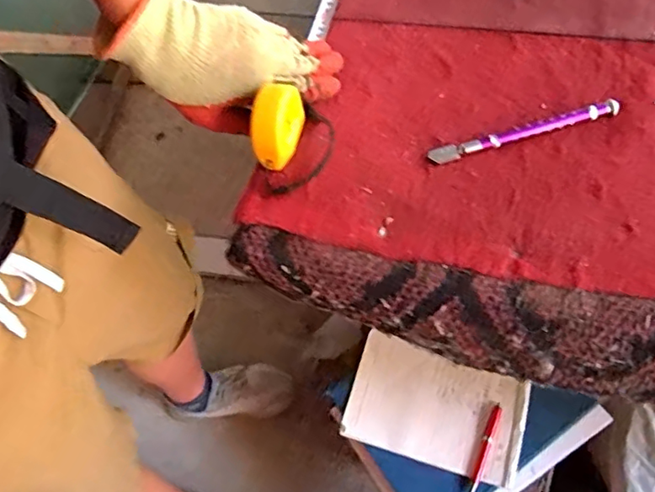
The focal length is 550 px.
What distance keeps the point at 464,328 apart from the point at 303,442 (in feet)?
2.893

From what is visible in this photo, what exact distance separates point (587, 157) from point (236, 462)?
99.1cm

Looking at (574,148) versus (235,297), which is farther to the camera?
(235,297)

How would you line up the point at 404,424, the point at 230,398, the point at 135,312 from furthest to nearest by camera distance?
1. the point at 230,398
2. the point at 404,424
3. the point at 135,312

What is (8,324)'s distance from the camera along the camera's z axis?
502mm

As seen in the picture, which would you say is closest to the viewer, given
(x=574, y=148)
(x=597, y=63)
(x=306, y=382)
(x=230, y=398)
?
(x=574, y=148)

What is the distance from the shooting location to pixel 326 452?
3.978 feet

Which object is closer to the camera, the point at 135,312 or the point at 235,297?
the point at 135,312

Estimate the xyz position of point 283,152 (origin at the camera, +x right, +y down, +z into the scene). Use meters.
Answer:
(-0.038, -0.081, 0.474)

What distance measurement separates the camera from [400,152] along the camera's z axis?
499 millimetres

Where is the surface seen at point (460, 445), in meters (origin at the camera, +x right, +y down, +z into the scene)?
(0.198, 0.297, 0.861)

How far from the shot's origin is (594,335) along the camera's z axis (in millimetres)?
411

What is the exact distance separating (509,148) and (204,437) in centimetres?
99.3

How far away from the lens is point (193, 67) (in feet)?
1.540

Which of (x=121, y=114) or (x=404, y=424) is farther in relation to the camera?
(x=121, y=114)

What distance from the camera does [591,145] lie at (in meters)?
0.482

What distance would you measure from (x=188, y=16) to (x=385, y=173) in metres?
0.221

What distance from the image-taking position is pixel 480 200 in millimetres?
468

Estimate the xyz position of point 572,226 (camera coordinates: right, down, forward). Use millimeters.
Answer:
(193, -16, 448)

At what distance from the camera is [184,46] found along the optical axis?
0.463 metres

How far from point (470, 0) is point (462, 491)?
0.663m

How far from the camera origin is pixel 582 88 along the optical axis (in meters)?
0.517

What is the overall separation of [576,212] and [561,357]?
11.6 centimetres
